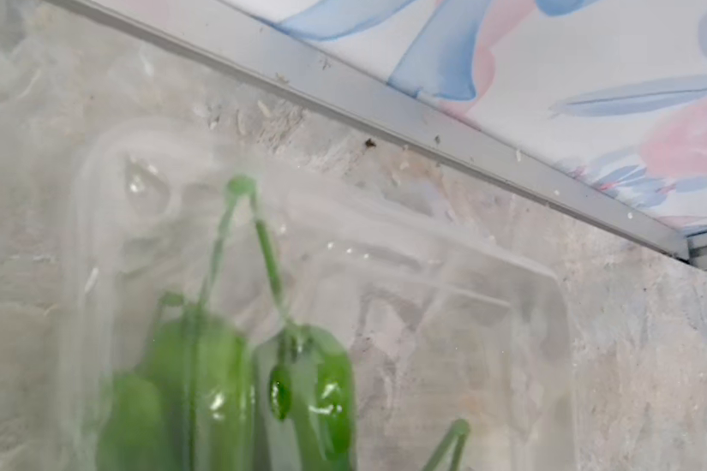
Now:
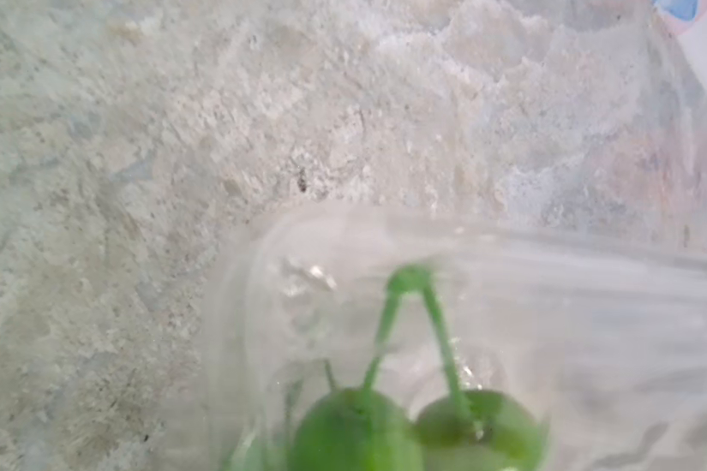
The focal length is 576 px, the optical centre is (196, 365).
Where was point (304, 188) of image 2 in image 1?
out of view
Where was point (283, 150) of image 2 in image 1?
out of view
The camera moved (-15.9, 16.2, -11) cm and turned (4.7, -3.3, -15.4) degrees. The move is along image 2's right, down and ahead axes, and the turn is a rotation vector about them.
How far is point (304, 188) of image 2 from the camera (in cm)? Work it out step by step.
Match in image 1: out of view, so can't triangulate
Depth ≈ 18.3 cm
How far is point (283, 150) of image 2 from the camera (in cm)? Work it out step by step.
Match in image 1: out of view, so can't triangulate
Depth ≈ 17.8 cm
